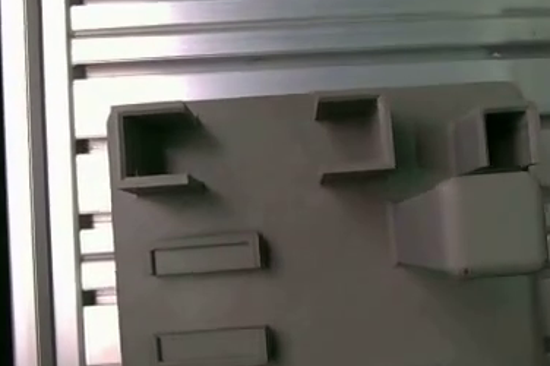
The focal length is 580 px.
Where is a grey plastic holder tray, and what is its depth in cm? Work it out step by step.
Location: (302, 234)
Opposite edges: (120, 311), (533, 287)
Span in the image = sqrt((533 - 120)^2 + (311 - 287)^2) = 414 px
Actual span ≈ 21.4 cm
Depth = focal length * actual span / span in the image = 580 * 21.4 / 414 = 30.0 cm
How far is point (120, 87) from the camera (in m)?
0.306
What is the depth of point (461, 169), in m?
0.290
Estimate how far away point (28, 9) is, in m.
0.305
